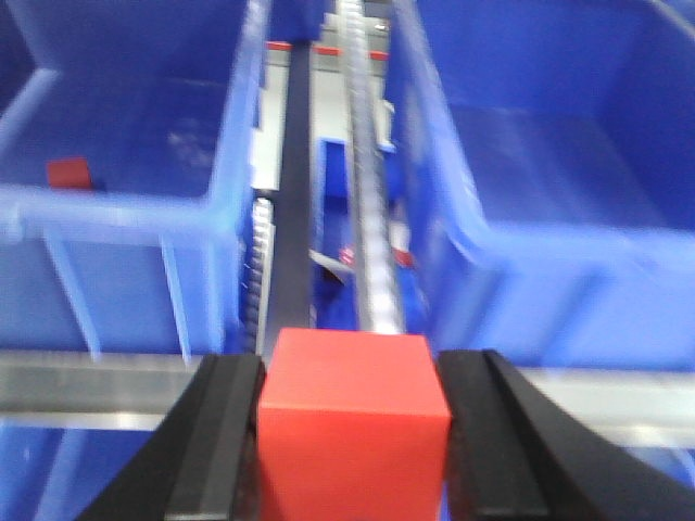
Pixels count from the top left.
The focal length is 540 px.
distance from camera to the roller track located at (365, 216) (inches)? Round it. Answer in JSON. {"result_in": 24}
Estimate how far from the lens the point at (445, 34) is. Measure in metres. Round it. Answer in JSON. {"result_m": 0.72}
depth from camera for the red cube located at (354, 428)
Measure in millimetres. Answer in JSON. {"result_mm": 94}
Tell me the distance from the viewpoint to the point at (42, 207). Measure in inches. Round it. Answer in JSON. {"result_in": 13}
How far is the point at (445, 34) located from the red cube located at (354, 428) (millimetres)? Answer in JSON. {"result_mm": 714}
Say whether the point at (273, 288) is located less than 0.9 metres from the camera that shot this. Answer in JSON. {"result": true}
